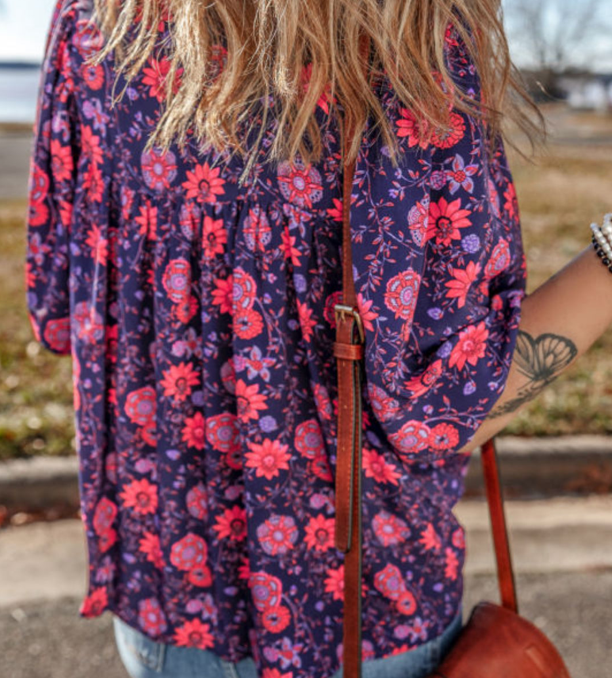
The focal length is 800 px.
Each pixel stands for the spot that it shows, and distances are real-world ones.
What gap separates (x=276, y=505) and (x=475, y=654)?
0.34m

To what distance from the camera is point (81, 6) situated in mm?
1060

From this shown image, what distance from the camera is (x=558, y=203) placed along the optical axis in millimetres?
7528

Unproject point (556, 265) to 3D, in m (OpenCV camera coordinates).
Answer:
(1.67, -0.49, 5.32)

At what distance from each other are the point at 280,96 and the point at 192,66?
111 mm

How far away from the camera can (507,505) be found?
3.00 m

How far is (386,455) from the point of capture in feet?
3.31

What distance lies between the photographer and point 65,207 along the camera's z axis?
114 centimetres

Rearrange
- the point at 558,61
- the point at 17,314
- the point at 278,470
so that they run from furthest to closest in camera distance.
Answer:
the point at 17,314, the point at 558,61, the point at 278,470

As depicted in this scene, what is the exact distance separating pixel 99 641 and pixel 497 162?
1952 mm

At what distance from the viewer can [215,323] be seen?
101cm

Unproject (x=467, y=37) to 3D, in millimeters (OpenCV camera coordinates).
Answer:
(173, -324, 856)

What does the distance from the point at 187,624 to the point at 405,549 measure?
34 cm

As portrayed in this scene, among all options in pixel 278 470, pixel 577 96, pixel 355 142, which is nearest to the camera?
pixel 355 142

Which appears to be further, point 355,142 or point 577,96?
point 577,96

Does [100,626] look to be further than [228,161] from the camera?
Yes

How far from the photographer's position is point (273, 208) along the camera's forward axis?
3.08ft

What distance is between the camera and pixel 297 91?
87 centimetres

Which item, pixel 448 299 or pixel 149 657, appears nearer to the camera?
pixel 448 299

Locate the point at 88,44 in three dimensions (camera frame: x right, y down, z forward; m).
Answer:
(-0.28, -0.38, 1.03)

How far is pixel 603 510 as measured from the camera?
2967mm

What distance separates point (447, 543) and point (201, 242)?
1.70ft

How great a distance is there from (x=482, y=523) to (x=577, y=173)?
8.12 metres
